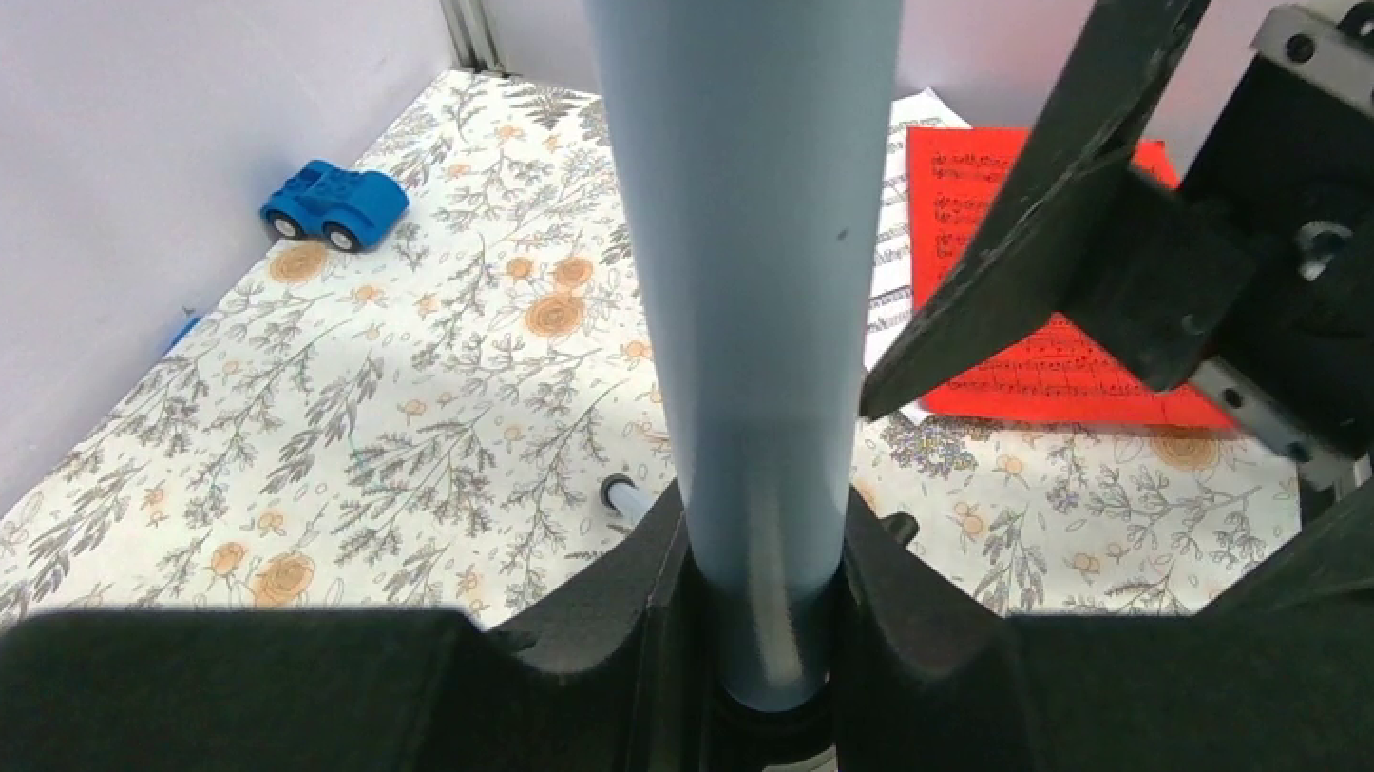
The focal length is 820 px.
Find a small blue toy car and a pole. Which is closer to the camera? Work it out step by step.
Small blue toy car: at (337, 204), depth ≈ 57.6 cm
Pole: at (740, 4), depth ≈ 4.8 cm
Depths: 4.8 < 57.6
Answer: pole
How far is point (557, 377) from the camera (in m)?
0.52
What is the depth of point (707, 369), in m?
0.07
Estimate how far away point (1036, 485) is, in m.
0.47
